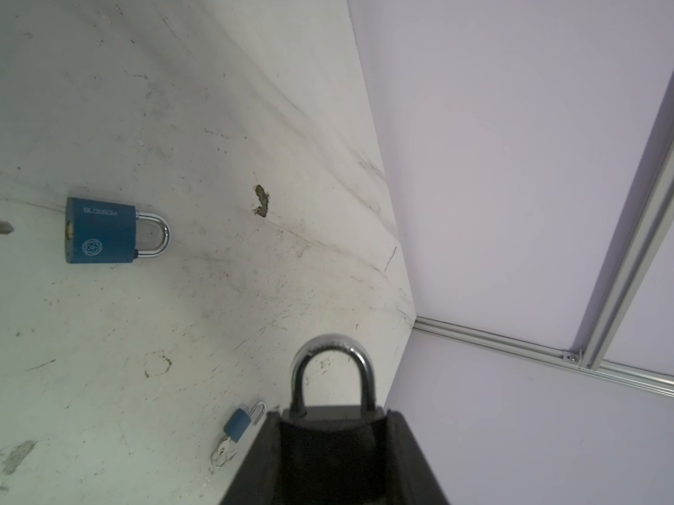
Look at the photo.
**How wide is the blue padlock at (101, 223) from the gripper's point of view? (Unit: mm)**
36 mm

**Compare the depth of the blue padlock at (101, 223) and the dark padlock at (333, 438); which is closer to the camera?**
the dark padlock

